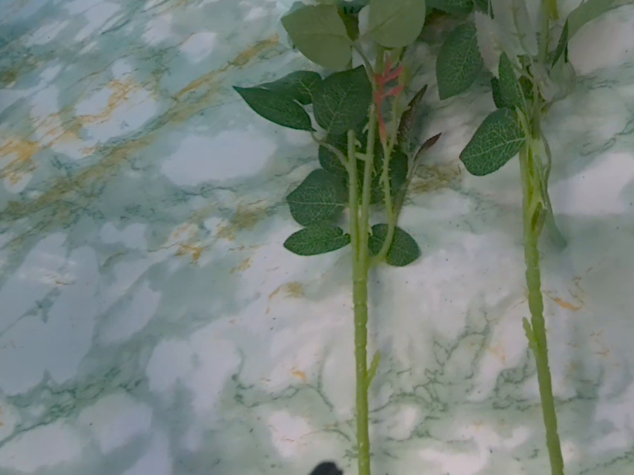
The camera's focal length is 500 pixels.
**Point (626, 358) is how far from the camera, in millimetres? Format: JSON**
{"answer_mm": 181}

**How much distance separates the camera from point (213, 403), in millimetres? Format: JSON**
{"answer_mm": 280}

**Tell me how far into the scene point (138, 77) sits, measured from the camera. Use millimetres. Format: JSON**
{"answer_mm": 431}

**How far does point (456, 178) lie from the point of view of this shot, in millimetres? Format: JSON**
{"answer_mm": 255}

